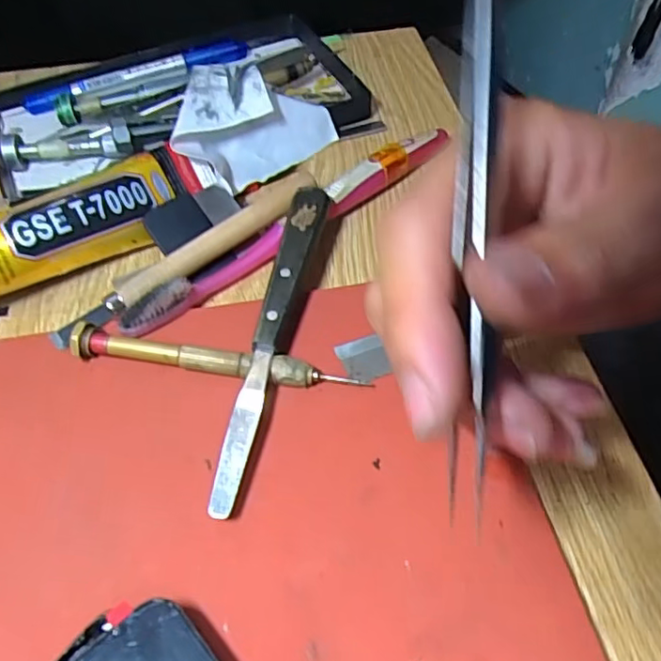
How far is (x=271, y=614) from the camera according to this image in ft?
0.57

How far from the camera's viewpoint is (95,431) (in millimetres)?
215

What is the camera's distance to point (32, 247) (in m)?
0.24

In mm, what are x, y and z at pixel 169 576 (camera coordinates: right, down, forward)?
(-48, 73, 180)

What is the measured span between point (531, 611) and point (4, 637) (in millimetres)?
150

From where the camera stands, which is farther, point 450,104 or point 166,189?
point 450,104

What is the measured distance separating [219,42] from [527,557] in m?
0.33

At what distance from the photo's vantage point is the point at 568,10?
0.64 m

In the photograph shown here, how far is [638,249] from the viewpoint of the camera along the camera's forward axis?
0.13 metres

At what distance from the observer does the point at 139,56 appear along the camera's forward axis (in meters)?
0.35

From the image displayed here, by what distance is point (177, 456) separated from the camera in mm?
207

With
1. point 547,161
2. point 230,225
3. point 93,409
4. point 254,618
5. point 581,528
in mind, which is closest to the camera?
point 547,161

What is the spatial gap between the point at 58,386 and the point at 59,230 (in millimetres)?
65

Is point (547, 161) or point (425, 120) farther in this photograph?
point (425, 120)

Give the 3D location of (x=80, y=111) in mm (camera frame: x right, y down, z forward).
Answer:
(-135, -118, 326)

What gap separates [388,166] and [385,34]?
15.4 cm

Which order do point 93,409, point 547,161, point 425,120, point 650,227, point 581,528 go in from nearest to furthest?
point 650,227 < point 547,161 < point 581,528 < point 93,409 < point 425,120

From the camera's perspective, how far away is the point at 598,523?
0.19 meters

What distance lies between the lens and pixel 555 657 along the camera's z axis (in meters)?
0.17

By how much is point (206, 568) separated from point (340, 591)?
41mm

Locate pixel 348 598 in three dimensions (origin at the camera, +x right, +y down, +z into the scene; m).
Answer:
(0.005, 0.078, 0.176)

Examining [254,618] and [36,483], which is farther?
[36,483]

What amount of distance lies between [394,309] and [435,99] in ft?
0.83
